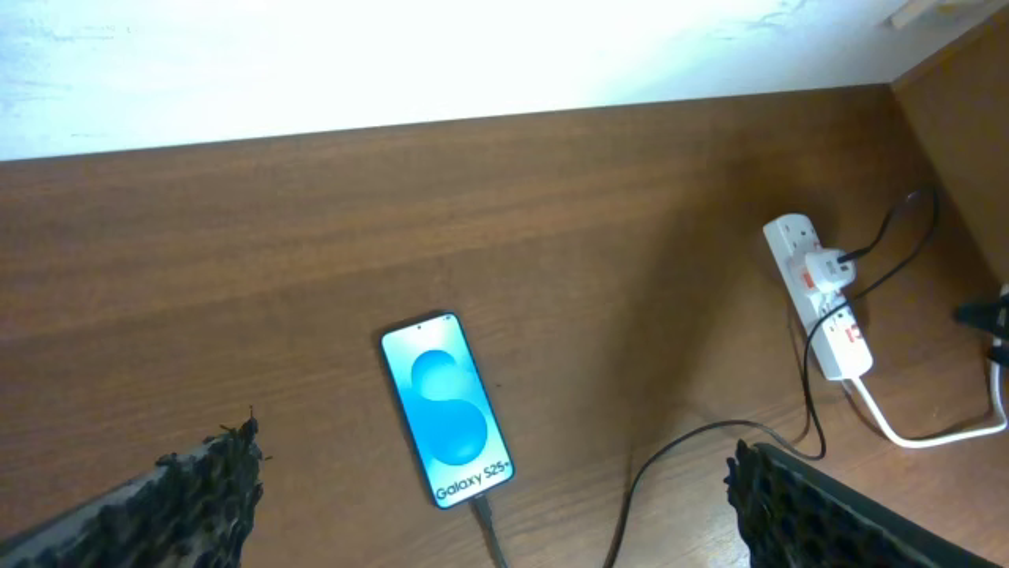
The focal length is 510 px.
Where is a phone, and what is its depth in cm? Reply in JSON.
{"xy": [457, 436], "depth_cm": 44.6}
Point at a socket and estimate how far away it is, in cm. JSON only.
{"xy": [839, 341], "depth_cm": 60.0}
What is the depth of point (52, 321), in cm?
38.6
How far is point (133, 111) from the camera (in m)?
0.402
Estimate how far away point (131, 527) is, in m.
0.063
